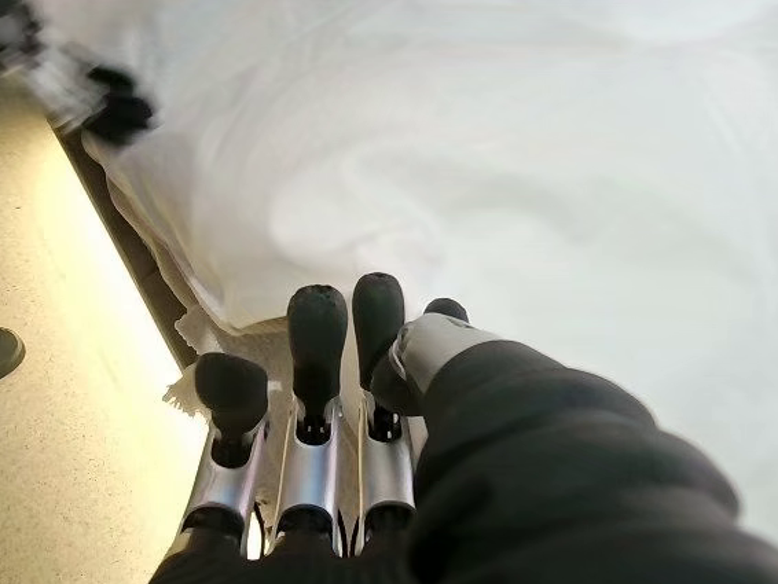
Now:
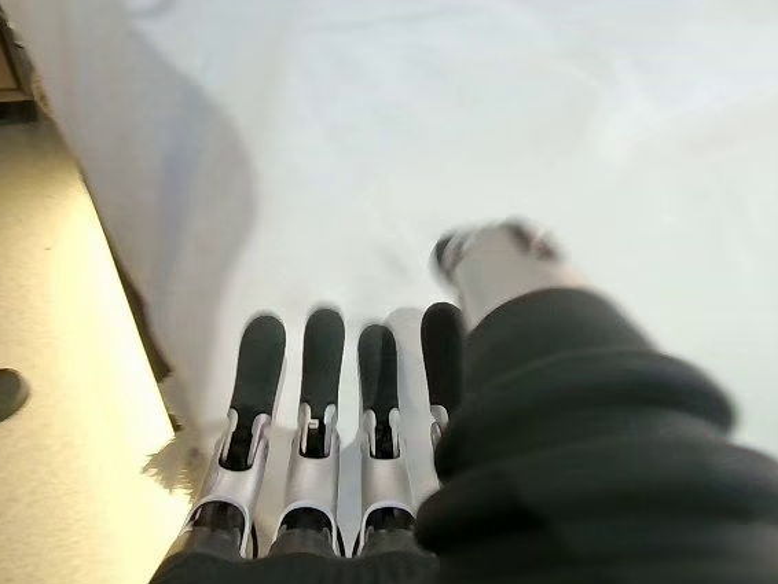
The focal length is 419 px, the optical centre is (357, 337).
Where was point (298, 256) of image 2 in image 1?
[298, 195]
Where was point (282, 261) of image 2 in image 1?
[284, 200]
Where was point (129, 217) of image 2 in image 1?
[140, 168]
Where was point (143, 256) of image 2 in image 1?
[157, 202]
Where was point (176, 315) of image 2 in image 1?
[194, 252]
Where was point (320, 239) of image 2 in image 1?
[315, 180]
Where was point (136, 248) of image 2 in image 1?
[149, 195]
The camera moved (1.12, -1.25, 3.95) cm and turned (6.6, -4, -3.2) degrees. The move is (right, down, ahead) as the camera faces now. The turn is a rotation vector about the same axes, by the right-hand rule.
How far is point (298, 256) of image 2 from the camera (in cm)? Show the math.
Same point in image 1: (298, 195)
Lens distortion: small
Without the rotation = (298, 195) rotated by (-6.6, 4, 3.2) degrees = (335, 246)
Disparity in x = 335 - 298 = 37 px
Pixels from centre = 335 - 357 = -22 px
Depth = (focal length * move right - pixels from centre * move ahead) / disparity = (419 * 1.12 - (-22) * 3.95) / 37 = (469.28 - (-86.9)) / 37 = 556.18 / 37 = 15.0 cm
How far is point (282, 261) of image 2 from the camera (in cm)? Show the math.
Same point in image 1: (284, 200)
Lens distortion: small
Without the rotation = (284, 200) rotated by (-6.6, 4, 3.2) degrees = (322, 250)
Disparity in x = 322 - 282 = 40 px
Pixels from centre = 322 - 357 = -35 px
Depth = (focal length * move right - pixels from centre * move ahead) / disparity = (419 * 1.12 - (-35) * 3.95) / 40 = (469.28 - (-138.25)) / 40 = 607.53 / 40 = 15.2 cm
